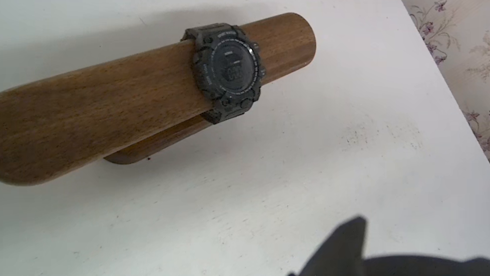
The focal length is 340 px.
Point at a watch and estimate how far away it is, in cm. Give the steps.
Location: (226, 63)
Endpoints: (195, 78), (260, 60)
Size in pixels = √((260 - 195)² + (78 - 60)²) = 67 px
Actual size ≈ 5.0 cm
Distance = focal length × actual size / size in pixels = 340 × 5.0 / 67 = 25.4 cm
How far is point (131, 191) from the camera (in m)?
0.262
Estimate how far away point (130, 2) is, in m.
0.327
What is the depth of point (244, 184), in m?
0.315
